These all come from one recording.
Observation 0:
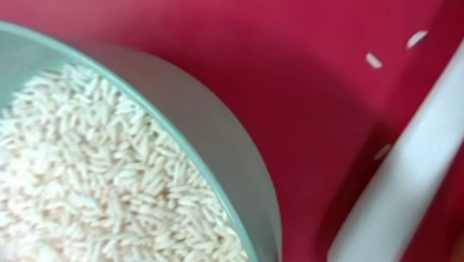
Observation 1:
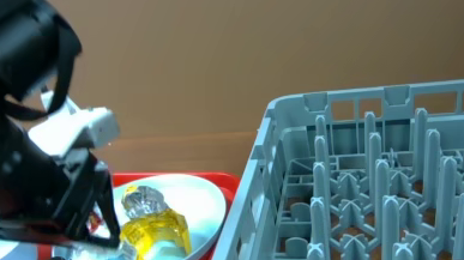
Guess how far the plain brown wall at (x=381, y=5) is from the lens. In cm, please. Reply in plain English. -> The camera is 53.4 cm from the plain brown wall at (x=381, y=5).
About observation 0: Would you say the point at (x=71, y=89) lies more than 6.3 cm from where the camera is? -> yes
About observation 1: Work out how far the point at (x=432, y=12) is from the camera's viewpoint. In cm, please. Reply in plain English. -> I'd estimate 52.3 cm.
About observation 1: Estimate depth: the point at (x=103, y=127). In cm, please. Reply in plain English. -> Somewhere near 35.9 cm.
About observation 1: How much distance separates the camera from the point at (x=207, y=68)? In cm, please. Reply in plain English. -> Around 63.3 cm.
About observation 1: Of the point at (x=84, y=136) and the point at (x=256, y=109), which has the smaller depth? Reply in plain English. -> The point at (x=84, y=136) is nearer.
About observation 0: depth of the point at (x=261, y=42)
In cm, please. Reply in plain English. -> Roughly 13.4 cm.
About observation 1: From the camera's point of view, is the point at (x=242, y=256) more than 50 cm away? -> no
